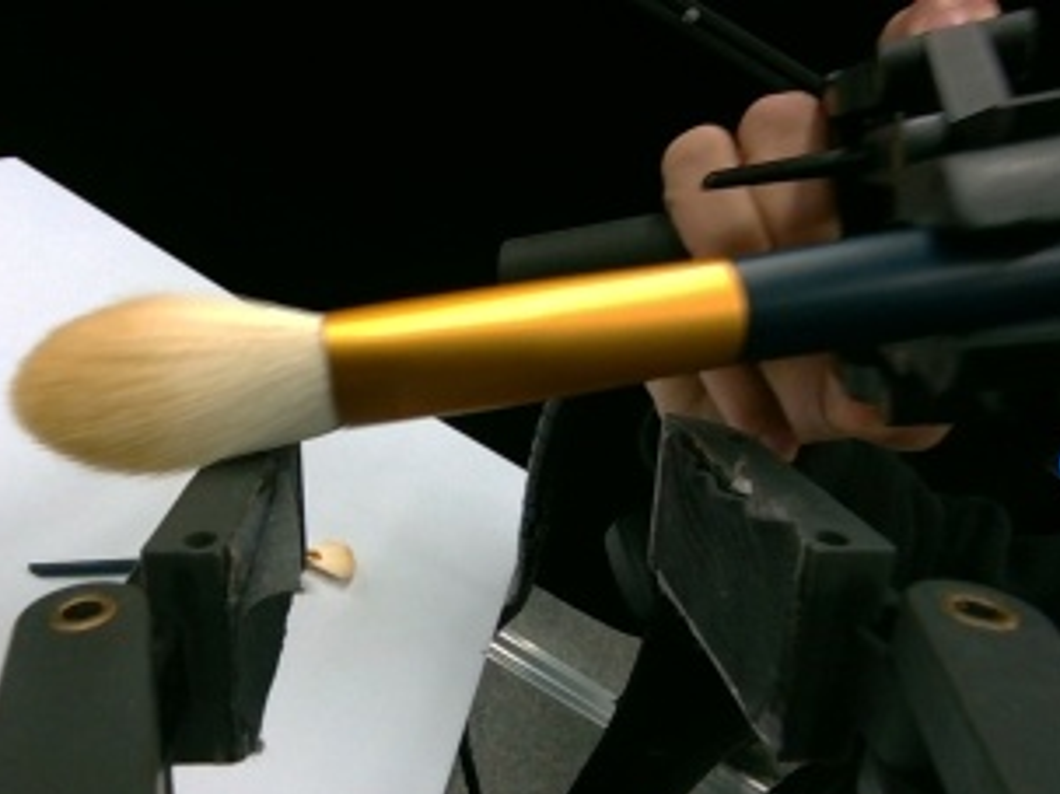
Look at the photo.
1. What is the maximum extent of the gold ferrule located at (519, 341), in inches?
1.8 in
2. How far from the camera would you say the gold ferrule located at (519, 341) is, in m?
0.087 m
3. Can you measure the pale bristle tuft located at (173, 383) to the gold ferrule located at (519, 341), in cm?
4.0 cm
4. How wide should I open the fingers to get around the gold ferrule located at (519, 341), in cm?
1.4 cm
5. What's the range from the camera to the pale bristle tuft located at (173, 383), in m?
0.086 m
